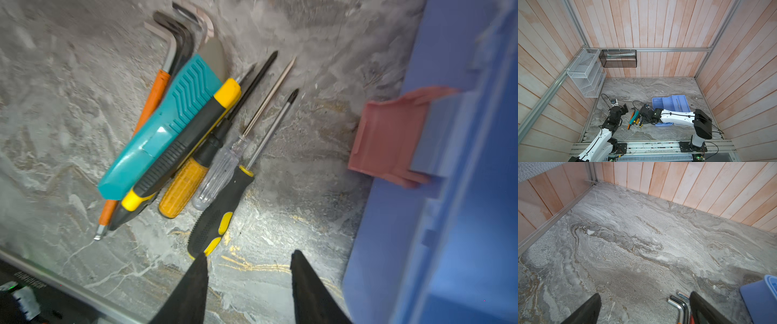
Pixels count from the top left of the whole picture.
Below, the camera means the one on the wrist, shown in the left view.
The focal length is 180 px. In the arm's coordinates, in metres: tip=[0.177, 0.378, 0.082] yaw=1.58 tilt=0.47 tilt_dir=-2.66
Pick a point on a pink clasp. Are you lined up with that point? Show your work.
Pink clasp: at (389, 136)
Where the gripper would land: (261, 215)
Offset right in the image: about 0.085 m
Offset up in the image: about 0.062 m
Image right, in the arm's axes = (cos(yaw), sin(yaw)) = (cos(1.58), sin(1.58)) = (-0.009, 1.000)
Image up, in the arm's axes = (-sin(yaw), cos(yaw)) = (-1.000, -0.009)
Move = offset right * image right + offset up * image up = 0.085 * (-0.009, 1.000) + 0.062 * (-1.000, -0.009) = (-0.063, 0.084) m
New position = tip + move = (0.177, 0.378) + (-0.063, 0.084) = (0.114, 0.462) m
Distance to move = sqrt((-0.063)^2 + 0.084^2) = 0.105 m
Lined up (within 0.02 m)? 0.105 >= 0.02, so no
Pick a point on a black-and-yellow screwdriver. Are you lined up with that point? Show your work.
Black-and-yellow screwdriver: at (216, 214)
Where the gripper would land: (261, 215)
Offset right in the image: about -0.034 m
Offset up in the image: about 0.006 m
Image right, in the arm's axes = (cos(yaw), sin(yaw)) = (cos(1.58), sin(1.58)) = (-0.009, 1.000)
Image up, in the arm's axes = (-sin(yaw), cos(yaw)) = (-1.000, -0.009)
Move = offset right * image right + offset up * image up = -0.034 * (-0.009, 1.000) + 0.006 * (-1.000, -0.009) = (-0.006, -0.034) m
New position = tip + move = (0.177, 0.378) + (-0.006, -0.034) = (0.171, 0.344) m
Distance to move = sqrt((-0.006)^2 + (-0.034)^2) = 0.035 m
Lined up (within 0.02 m)? 0.035 >= 0.02, so no
